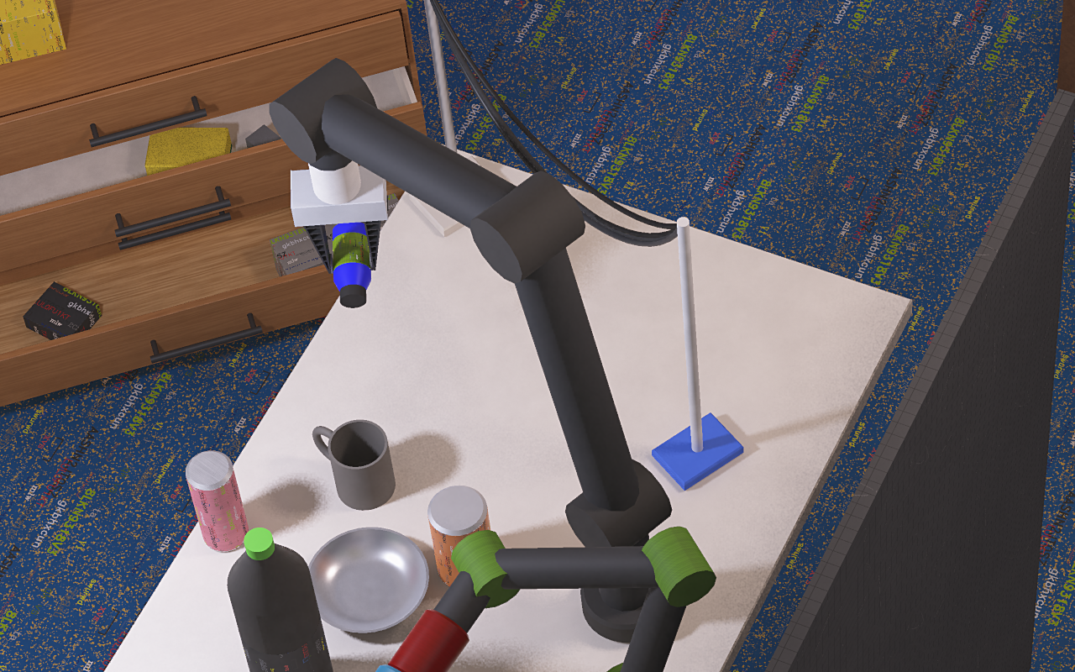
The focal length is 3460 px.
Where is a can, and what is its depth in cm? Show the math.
Pixel: (217, 501)
Opposite edges: (195, 507), (239, 494)
Span in pixels = sqrt((239 - 195)^2 + (507 - 494)^2) = 46 px
Actual span: about 5.1 cm
Distance = focal length * actual span / span in pixels = 3460 * 5.1 / 46 = 383.6 cm
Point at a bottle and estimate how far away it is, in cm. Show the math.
Pixel: (276, 608)
Opposite edges: (235, 614), (314, 595)
Span in pixels = sqrt((314 - 235)^2 + (614 - 595)^2) = 81 px
Actual span: about 8.5 cm
Distance = focal length * actual span / span in pixels = 3460 * 8.5 / 81 = 363.1 cm
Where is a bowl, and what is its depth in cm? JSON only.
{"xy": [369, 579], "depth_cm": 389.3}
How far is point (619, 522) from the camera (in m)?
3.66
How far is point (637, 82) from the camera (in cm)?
527.5
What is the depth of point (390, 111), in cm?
469.1
